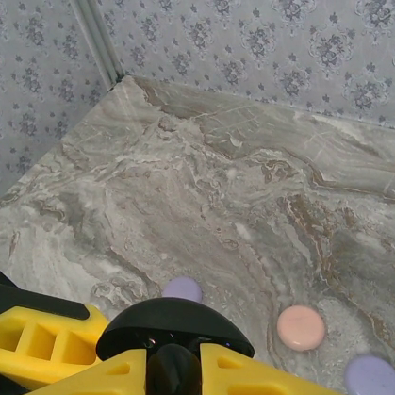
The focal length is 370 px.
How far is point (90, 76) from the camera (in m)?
0.83
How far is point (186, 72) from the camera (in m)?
0.74
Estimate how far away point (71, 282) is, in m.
0.53
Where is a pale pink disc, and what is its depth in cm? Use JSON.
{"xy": [301, 328], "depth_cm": 39.7}
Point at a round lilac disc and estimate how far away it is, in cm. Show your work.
Position in the image: (182, 286)
Opposite edges: (166, 285), (201, 291)
Size in pixels = sqrt((201 - 166)^2 + (291 - 285)^2) = 36 px
Actual size ≈ 4.6 cm
Distance from the camera = focal length * actual size / size in pixels = 370 * 4.6 / 36 = 47.3 cm
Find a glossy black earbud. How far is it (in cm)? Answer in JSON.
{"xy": [173, 382], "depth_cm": 8.1}
